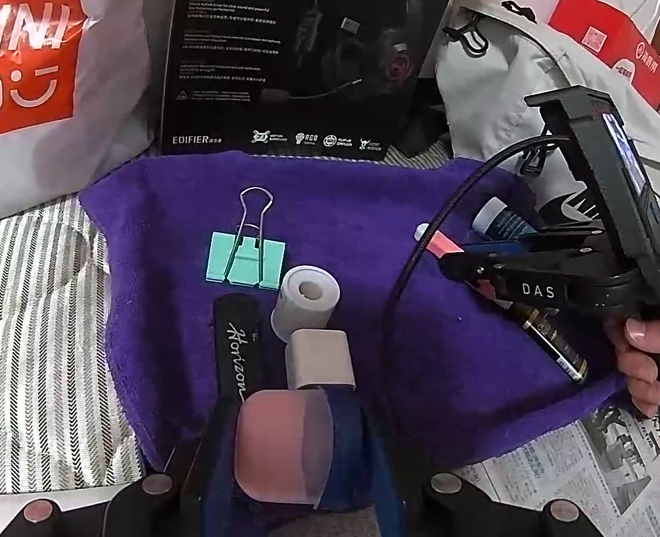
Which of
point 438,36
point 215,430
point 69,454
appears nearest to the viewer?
point 215,430

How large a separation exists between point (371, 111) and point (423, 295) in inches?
6.89

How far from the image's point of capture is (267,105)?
298 millimetres

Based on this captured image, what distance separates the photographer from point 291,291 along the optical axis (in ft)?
0.63

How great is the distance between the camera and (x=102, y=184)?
21.0 cm

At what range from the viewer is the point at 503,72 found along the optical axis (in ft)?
1.05

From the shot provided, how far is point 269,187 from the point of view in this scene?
264mm

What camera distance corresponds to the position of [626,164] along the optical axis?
0.15m

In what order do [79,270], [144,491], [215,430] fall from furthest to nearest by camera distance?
[79,270] → [215,430] → [144,491]

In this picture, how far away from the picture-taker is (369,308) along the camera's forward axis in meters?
0.24

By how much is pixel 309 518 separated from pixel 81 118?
24.2cm

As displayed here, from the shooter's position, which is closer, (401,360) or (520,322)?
(401,360)

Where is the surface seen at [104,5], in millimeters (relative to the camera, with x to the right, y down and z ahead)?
(-104, -130, 141)

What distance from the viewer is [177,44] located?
23.2cm

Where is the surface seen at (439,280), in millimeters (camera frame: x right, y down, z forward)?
(77, 8, 276)

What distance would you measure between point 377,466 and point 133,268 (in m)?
0.14

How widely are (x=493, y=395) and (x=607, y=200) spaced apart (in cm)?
13.0

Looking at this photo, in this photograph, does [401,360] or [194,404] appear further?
[401,360]

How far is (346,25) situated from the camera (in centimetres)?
26.7

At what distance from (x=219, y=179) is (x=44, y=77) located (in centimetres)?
12.8

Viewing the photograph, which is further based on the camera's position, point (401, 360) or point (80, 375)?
point (401, 360)

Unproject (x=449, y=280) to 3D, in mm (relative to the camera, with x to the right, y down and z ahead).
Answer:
(86, 8, 279)
